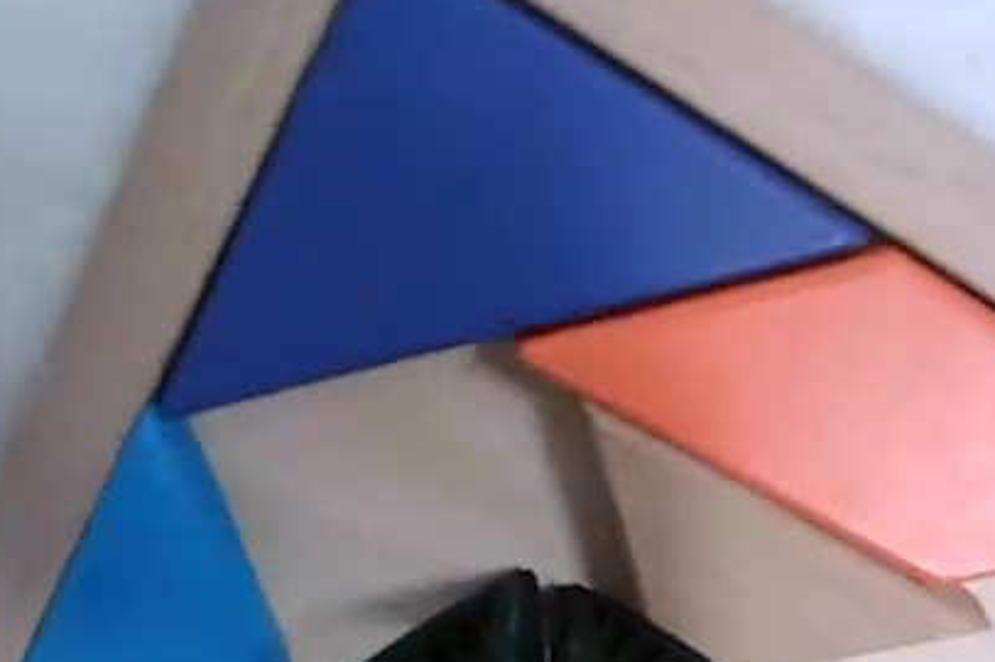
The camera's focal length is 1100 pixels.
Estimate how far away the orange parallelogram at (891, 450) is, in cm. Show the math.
True span: about 2.7 cm
Edge pixels: (846, 537), (973, 297)
Apparent span = sqrt((973 - 846)^2 + (537 - 297)^2) = 272 px
Distance from the camera = focal length * true span / apparent span = 1100 * 2.7 / 272 = 10.9 cm
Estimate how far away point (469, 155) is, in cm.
9.8
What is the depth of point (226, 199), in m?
0.10
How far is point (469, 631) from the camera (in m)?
0.12
